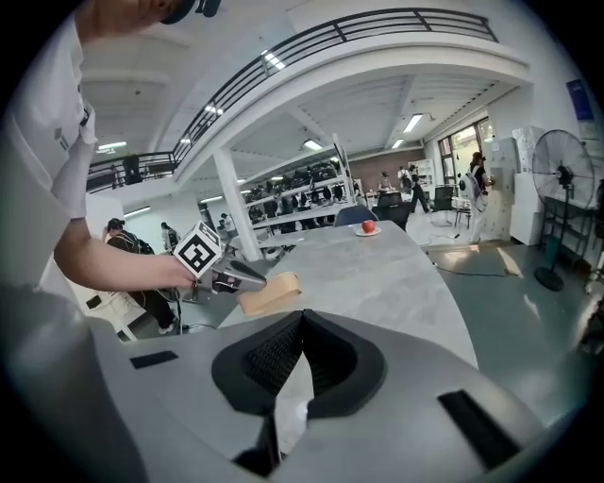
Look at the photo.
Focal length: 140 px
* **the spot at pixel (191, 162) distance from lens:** 272 cm
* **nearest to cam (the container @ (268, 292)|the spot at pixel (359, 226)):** the container @ (268, 292)
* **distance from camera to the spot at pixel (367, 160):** 502 cm
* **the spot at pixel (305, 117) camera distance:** 225 cm
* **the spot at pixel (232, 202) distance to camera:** 259 cm
